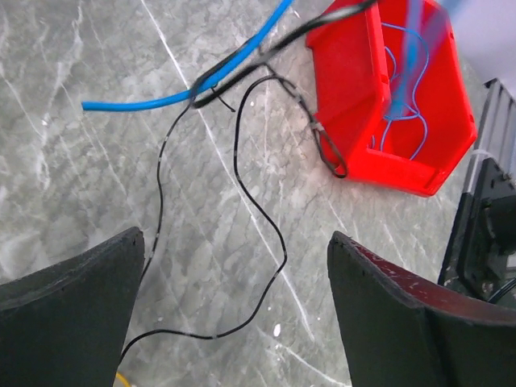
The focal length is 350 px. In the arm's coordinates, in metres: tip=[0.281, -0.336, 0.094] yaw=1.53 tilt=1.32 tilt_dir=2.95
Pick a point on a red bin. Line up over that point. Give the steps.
Red bin: pixel (347, 43)
Where the gripper would land: (173, 265)
Offset right in the picture ≈ 0.110 m
Offset up in the picture ≈ 0.188 m
Picture right, in the arm's axes = (cos(yaw), sin(yaw)) = (cos(1.53), sin(1.53)) = (0.041, 0.999)
Picture up, in the arm's axes = (-sin(yaw), cos(yaw)) = (-0.999, 0.041)
Move = offset right · picture right + offset up · picture up = 0.110 · (0.041, 0.999) + 0.188 · (-0.999, 0.041) = (-0.183, 0.118) m
Target = tip + move = (0.281, -0.336) + (-0.183, 0.118) = (0.098, -0.218) m
Length of the move = √((-0.183)² + 0.118²) = 0.218 m
Already lined up (within 0.02 m)? 0.218 ≥ 0.02, so no
